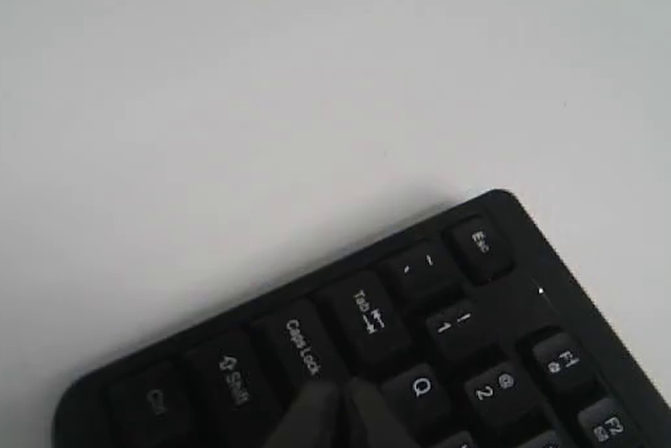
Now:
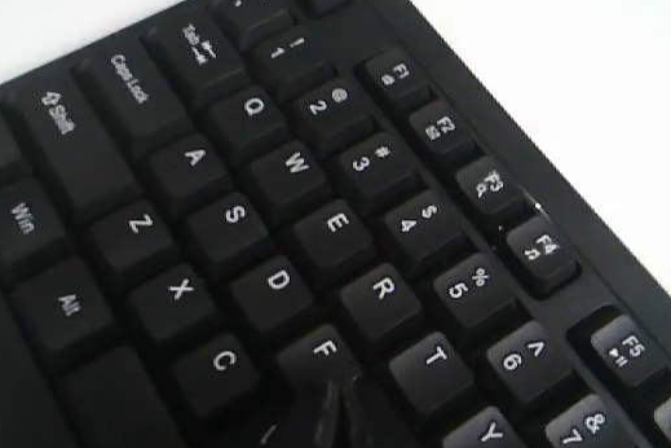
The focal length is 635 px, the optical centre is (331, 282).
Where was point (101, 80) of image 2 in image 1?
[275, 345]
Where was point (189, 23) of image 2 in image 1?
[360, 289]
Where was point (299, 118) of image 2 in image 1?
[465, 404]
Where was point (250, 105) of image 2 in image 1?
[417, 385]
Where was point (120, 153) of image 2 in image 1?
hidden
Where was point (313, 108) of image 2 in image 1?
[480, 394]
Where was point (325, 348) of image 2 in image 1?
out of view
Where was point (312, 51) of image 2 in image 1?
[478, 328]
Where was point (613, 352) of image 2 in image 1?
out of view
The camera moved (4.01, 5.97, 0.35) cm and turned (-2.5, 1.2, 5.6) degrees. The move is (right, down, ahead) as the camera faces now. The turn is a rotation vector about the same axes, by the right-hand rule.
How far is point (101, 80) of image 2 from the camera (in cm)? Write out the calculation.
Same point in image 1: (275, 345)
Lens distortion: small
With the camera's turn undone = (275, 345) rotated by (2.5, -1.2, -5.6) degrees = (267, 323)
Shift in y = 323 - 80 = 243 px
Pixels from centre = 323 - 282 = 41 px
Depth = (focal length * move down - pixels from centre * move ahead) / shift = (635 * 5.97 - 41 * 0.35) / 243 = (3790.95 - 14.35) / 243 = 3776.6 / 243 = 15.5 cm
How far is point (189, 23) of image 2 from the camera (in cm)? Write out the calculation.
Same point in image 1: (360, 289)
Lens distortion: small
With the camera's turn undone = (360, 289) rotated by (2.5, -1.2, -5.6) degrees = (346, 259)
Shift in y = 259 - 23 = 236 px
Pixels from centre = 259 - 282 = -23 px
Depth = (focal length * move down - pixels from centre * move ahead) / shift = (635 * 5.97 - (-23) * 0.35) / 236 = (3790.95 - (-8.05)) / 236 = 3799 / 236 = 16.1 cm
